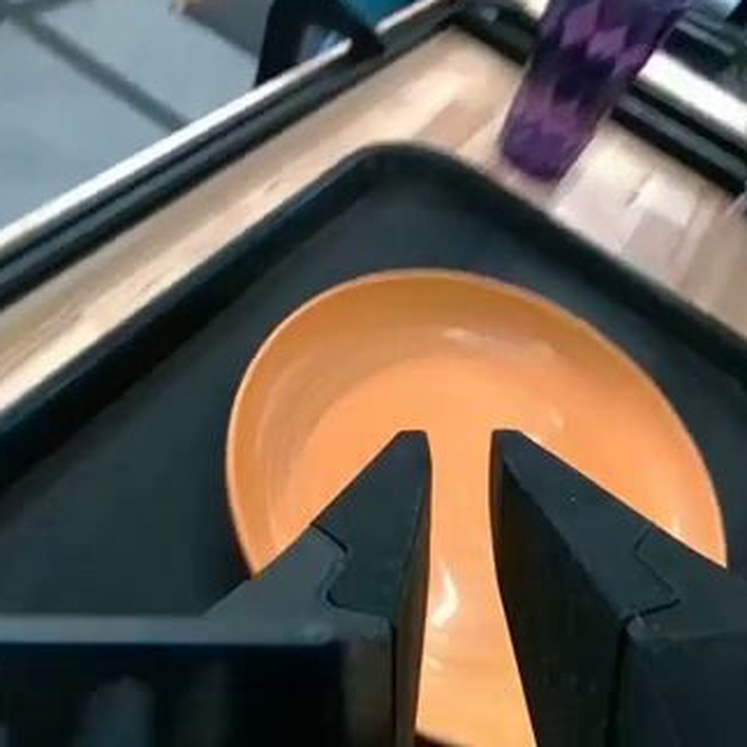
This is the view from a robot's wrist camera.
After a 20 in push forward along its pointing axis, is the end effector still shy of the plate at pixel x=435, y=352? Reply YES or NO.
NO
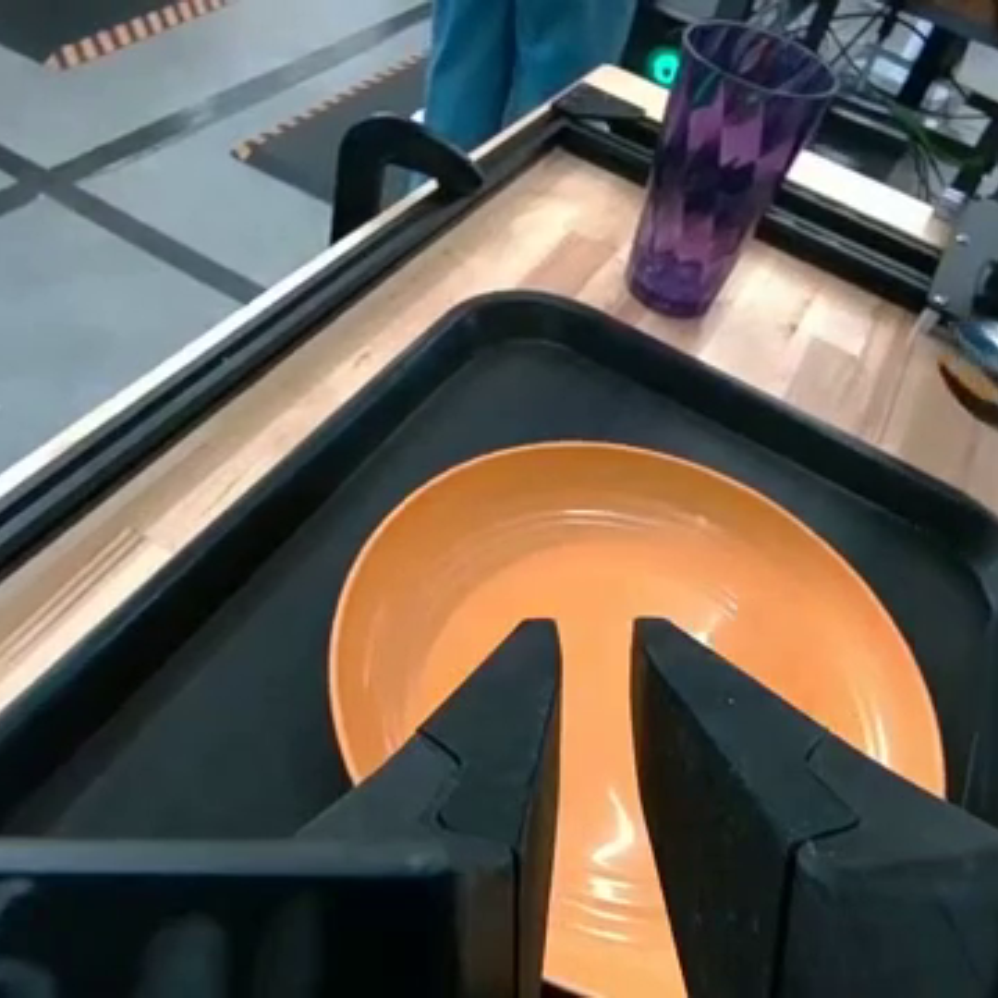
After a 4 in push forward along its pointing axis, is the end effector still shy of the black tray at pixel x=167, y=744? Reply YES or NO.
YES
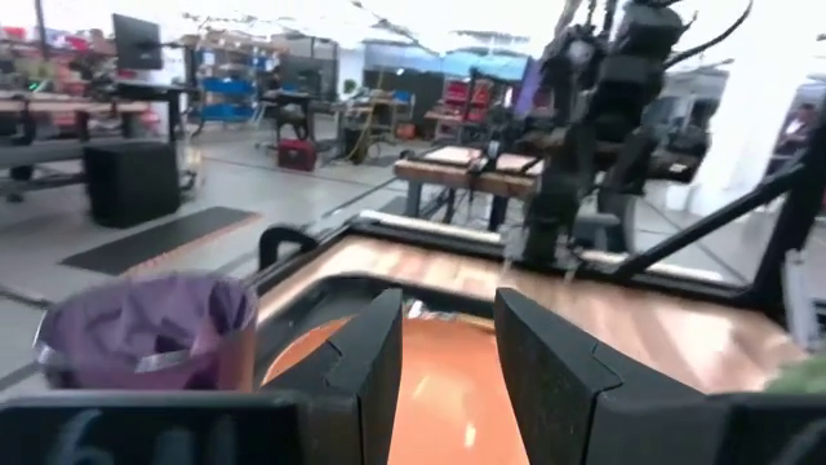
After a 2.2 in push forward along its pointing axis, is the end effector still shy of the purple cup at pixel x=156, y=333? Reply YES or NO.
YES
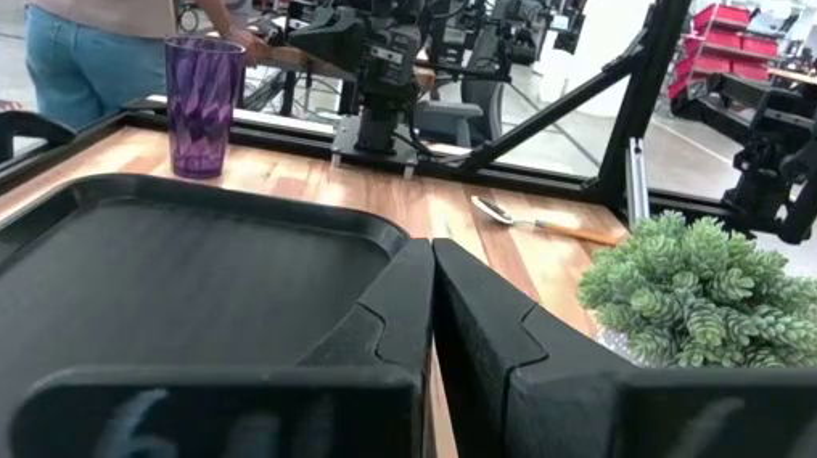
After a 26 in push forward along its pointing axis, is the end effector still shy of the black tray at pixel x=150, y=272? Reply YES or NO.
NO
